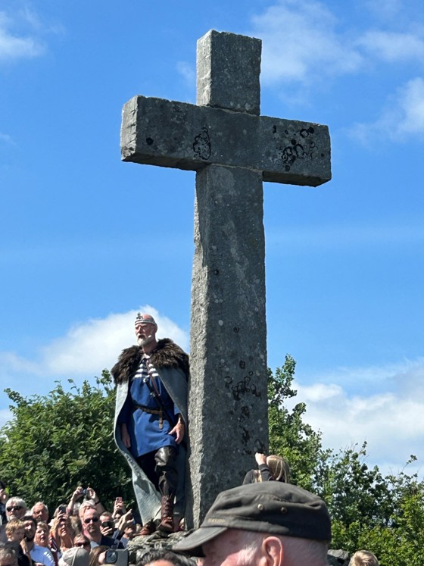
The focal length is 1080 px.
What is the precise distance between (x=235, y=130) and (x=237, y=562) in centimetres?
644

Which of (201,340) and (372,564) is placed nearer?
(372,564)

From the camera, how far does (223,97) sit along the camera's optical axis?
8.70 metres

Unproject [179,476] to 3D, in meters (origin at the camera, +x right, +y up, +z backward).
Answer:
(-0.25, -1.49, -8.36)

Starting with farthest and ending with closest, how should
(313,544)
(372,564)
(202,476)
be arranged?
(202,476)
(372,564)
(313,544)

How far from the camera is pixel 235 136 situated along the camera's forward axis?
8.68 m

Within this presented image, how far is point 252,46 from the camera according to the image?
895 cm

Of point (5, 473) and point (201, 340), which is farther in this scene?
point (5, 473)

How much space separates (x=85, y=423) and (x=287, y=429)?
27.4 feet

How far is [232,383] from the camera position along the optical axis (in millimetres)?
8281

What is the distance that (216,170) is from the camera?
27.9 ft

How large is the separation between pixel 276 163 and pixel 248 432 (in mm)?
2210

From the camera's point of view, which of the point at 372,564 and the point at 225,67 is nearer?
the point at 372,564

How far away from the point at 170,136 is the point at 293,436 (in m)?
17.9

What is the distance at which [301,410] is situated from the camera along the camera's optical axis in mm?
27500

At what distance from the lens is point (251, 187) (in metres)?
8.62

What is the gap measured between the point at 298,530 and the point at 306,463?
71.1 ft

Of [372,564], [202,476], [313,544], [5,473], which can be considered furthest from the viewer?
[5,473]

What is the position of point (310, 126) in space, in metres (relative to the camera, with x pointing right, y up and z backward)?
(0.83, 1.32, -9.13)

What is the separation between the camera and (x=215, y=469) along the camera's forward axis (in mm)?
8164

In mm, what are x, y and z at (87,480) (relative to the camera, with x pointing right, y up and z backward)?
(-1997, -3169, -17328)

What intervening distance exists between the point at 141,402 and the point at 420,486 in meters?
17.9

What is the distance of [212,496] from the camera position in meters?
8.14
